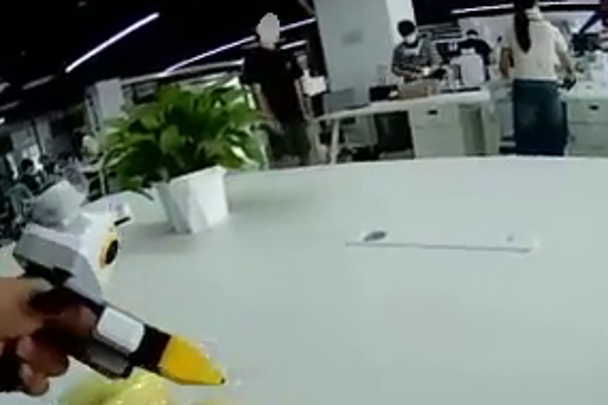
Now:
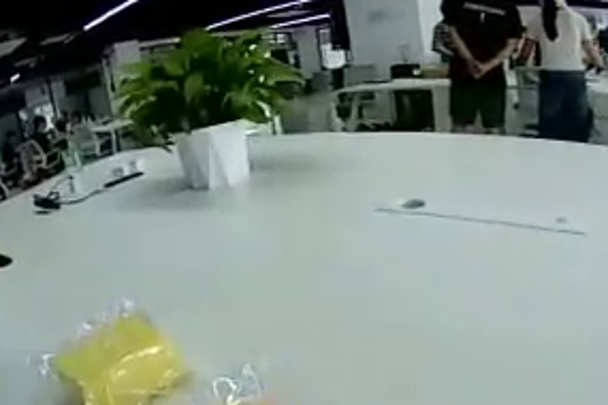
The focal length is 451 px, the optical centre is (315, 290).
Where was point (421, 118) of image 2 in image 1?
[400, 138]
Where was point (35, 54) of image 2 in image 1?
[18, 97]
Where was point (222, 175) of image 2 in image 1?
[203, 219]
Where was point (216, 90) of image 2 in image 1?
[191, 140]
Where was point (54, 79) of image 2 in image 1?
[39, 121]
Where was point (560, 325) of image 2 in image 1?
[498, 337]
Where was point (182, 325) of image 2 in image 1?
hidden
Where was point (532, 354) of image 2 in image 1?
[469, 366]
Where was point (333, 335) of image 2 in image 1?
[298, 361]
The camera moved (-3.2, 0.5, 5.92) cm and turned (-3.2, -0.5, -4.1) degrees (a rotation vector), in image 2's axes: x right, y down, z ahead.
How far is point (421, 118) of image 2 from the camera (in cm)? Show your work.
Same point in image 1: (400, 138)
Lens distortion: too large to triangulate
Depth by eye ≈ 394.4 cm
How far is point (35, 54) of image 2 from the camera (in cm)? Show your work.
Same point in image 1: (18, 97)
Lens distortion: too large to triangulate
Depth by eye ≈ 471.9 cm
